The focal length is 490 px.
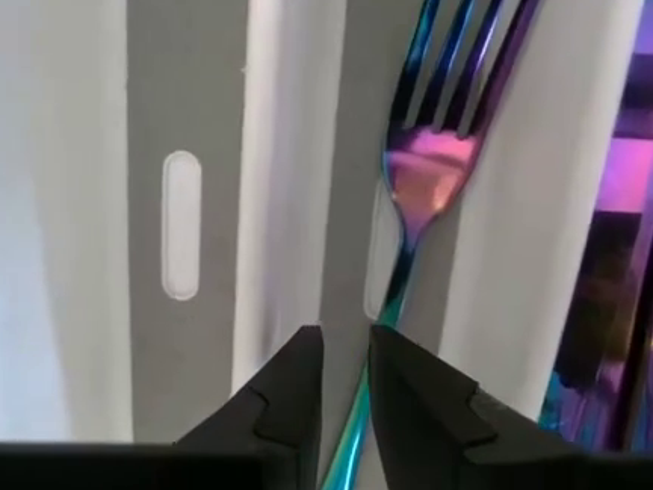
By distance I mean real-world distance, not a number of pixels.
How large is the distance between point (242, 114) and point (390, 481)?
94mm

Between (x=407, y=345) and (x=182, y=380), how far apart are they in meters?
0.08

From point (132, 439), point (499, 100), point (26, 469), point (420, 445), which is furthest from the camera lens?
point (132, 439)

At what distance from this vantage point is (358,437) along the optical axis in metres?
0.15

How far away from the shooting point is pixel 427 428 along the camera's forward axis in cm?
7.0

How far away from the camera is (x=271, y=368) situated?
0.08 metres

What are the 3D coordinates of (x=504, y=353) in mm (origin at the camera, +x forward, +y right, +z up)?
(133, 47, -29)

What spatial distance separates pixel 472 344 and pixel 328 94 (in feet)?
0.26

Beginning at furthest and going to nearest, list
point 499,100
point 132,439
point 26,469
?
point 132,439, point 499,100, point 26,469

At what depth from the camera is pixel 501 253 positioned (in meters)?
0.13

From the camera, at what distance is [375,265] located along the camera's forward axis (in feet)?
0.45

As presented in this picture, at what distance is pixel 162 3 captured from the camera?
0.12m

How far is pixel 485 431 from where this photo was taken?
62 mm

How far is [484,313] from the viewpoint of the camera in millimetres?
134

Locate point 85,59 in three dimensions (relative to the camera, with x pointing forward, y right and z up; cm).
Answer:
(12.4, -6.3, 4.8)

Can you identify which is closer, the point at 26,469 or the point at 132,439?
the point at 26,469

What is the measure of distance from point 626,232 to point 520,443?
0.267 ft

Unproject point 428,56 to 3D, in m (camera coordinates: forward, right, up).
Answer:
(0.122, 0.025, 0.046)

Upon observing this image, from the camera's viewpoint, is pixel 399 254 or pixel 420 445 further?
pixel 399 254

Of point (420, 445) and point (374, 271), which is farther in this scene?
point (374, 271)

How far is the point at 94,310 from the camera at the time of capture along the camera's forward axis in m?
0.14

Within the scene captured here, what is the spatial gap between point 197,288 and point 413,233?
2.49 inches

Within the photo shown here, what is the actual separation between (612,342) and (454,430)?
0.08 meters
